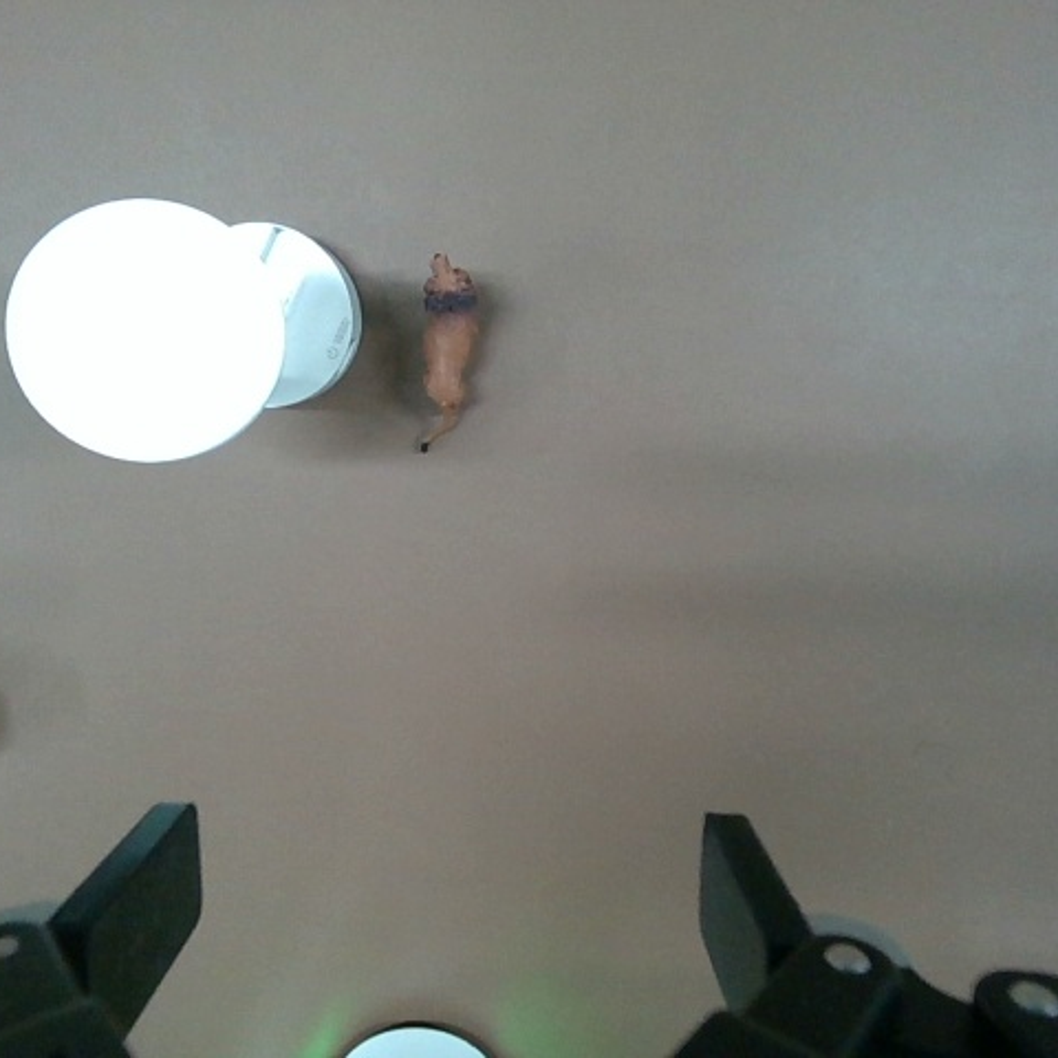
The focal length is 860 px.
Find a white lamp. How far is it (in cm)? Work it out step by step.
Pixel: (162, 325)
Endpoints: (153, 461), (206, 215)
Apparent size = √((206 - 153)² + (461 - 215)²) = 252 px
Physical size ≈ 11.1 cm
Distance from the camera = focal length × physical size / apparent size = 860 × 11.1 / 252 = 37.9 cm
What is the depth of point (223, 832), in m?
0.667
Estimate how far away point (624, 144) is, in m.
0.564
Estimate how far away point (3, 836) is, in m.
0.666
